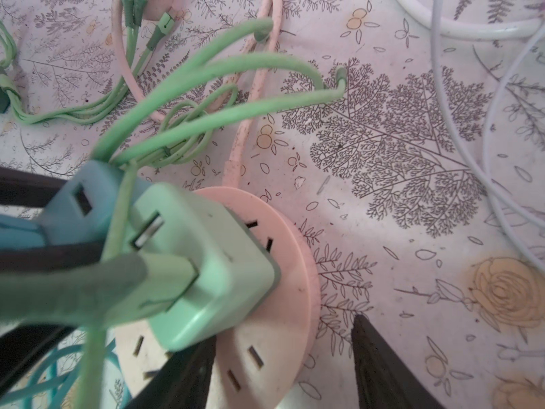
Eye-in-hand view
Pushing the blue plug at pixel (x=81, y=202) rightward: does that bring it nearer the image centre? Yes
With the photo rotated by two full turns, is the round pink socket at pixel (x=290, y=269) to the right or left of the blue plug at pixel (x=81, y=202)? Right
